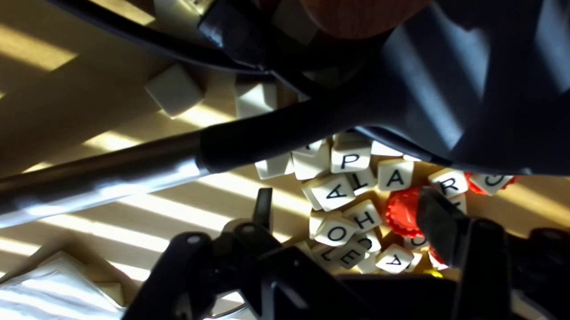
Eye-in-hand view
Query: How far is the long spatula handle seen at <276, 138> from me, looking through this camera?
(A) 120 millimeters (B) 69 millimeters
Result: A
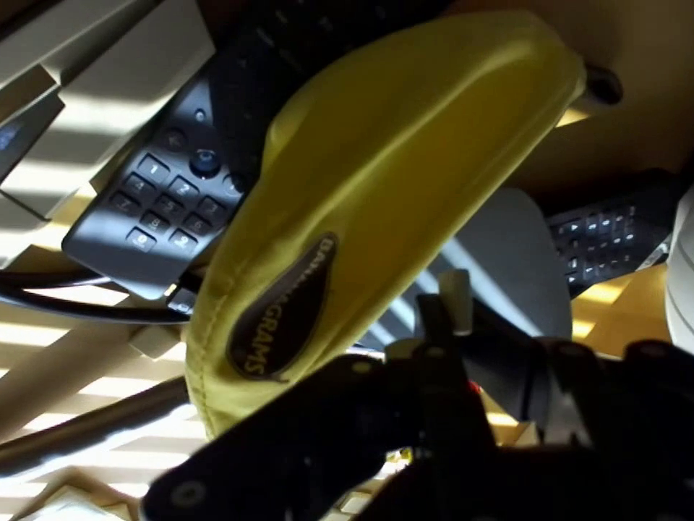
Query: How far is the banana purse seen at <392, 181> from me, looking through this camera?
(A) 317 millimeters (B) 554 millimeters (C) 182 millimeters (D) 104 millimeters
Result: C
